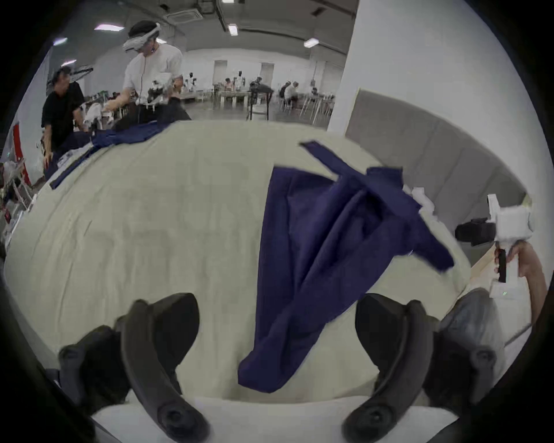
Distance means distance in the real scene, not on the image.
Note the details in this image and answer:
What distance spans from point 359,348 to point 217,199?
0.342m

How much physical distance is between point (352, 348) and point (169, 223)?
33.5 centimetres

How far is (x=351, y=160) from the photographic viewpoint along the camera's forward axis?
0.625 metres

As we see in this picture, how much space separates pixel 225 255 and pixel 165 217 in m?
0.138

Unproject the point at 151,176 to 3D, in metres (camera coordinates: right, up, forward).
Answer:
(-0.314, 0.114, 0.320)

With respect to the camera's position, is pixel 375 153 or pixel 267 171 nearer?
pixel 267 171

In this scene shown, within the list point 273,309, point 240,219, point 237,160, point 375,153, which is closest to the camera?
point 273,309

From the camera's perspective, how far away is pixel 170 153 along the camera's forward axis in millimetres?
419

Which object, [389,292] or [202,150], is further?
[202,150]

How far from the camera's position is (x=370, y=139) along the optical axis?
797 millimetres

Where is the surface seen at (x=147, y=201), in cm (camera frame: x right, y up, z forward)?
(-26.1, 4.1, 26.3)

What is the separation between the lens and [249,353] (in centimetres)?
13.5

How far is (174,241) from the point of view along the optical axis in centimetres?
22.1

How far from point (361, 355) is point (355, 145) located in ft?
3.462

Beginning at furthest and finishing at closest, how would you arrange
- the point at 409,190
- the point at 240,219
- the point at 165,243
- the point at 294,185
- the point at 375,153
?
1. the point at 375,153
2. the point at 409,190
3. the point at 294,185
4. the point at 240,219
5. the point at 165,243

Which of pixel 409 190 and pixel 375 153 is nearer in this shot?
pixel 409 190

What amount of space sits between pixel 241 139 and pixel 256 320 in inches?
23.44

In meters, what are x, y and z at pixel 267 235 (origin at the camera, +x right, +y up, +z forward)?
(-0.015, -0.020, 0.251)

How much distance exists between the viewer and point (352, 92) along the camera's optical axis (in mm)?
998

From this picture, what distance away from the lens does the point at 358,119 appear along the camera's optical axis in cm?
86.1

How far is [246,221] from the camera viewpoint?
278 mm

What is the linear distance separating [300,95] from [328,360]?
24.785 ft

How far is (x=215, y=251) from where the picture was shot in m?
0.226
